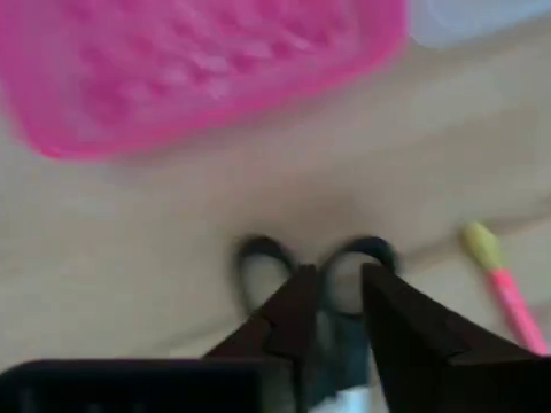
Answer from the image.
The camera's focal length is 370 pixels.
### Depth of the spot at pixel (472, 350) from the viewer, in cm? Tell me briefly.
Along the camera's viewing axis, the spot at pixel (472, 350) is 5.6 cm out.

### Depth of the spot at pixel (448, 294) from the viewer, in cm? Tell me briefly.
Along the camera's viewing axis, the spot at pixel (448, 294) is 17.2 cm out.

### Depth of the spot at pixel (284, 342) from the viewer, in cm? Tell me briefly.
Along the camera's viewing axis, the spot at pixel (284, 342) is 6.1 cm out.

### Depth of the spot at pixel (385, 204) from the viewer, in cm? Tell me briefly.
Along the camera's viewing axis, the spot at pixel (385, 204) is 16.4 cm out.

### Depth of the spot at pixel (232, 280) from the viewer, in cm? Tell me briefly.
Along the camera's viewing axis, the spot at pixel (232, 280) is 16.5 cm out.

### Depth of the spot at pixel (338, 232) from the viewer, in cm? Tell me briefly.
Along the camera's viewing axis, the spot at pixel (338, 232) is 16.5 cm out.

### From the camera, how far is the spot at pixel (227, 117), in cm? Tell me briefly.
The spot at pixel (227, 117) appears at a camera distance of 15.5 cm.

